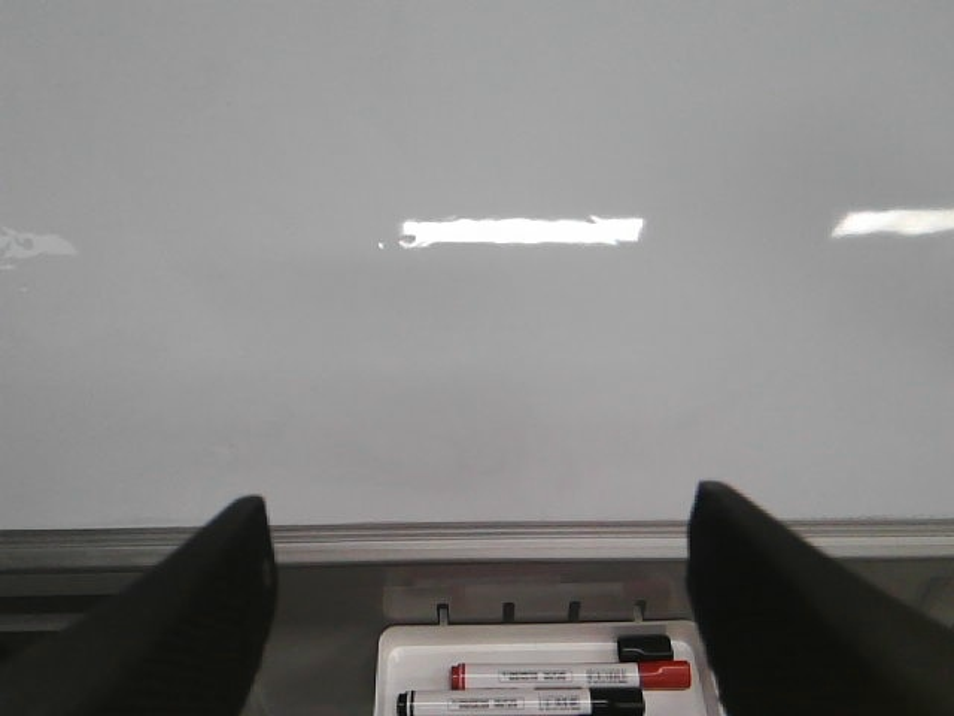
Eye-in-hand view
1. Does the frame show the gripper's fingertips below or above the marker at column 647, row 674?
above
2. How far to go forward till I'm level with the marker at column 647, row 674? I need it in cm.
23.8
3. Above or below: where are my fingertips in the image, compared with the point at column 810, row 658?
above
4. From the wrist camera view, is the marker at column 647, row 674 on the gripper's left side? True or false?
false
